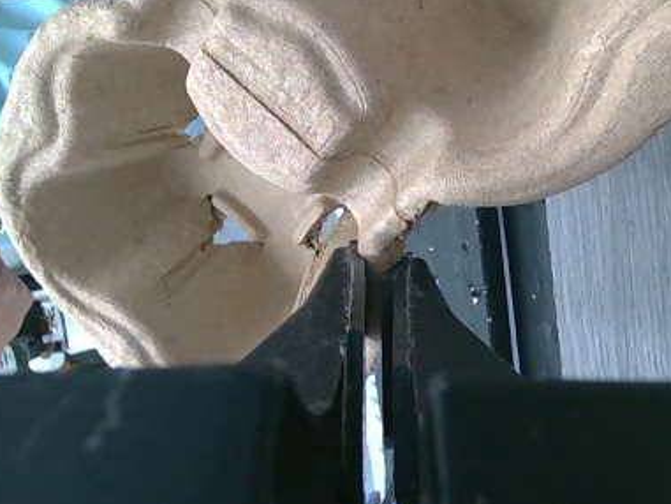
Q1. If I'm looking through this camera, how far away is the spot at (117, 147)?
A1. about 17.8 cm

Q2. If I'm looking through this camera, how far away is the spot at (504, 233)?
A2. about 30.6 cm

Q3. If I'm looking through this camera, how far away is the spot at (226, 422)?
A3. about 4.1 cm

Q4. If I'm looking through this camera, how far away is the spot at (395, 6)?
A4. about 12.4 cm

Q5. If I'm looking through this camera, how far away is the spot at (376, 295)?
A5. about 13.2 cm

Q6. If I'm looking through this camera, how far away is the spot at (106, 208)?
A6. about 18.9 cm

